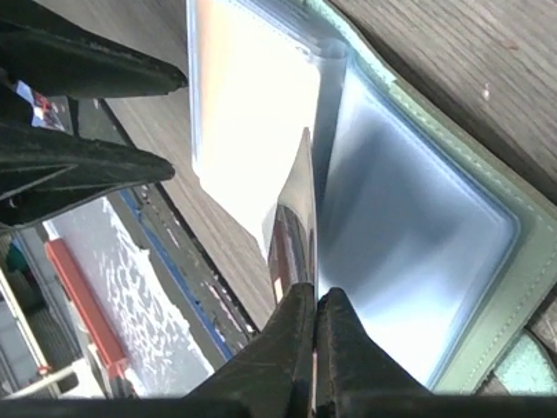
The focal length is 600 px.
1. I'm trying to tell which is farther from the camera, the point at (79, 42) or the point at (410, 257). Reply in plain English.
The point at (79, 42) lies farther out.
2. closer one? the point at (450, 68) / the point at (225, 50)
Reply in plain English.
The point at (450, 68).
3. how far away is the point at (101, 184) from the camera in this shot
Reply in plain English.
Close to 25.7 centimetres.
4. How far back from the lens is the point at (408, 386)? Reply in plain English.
Maybe 8.2 centimetres.
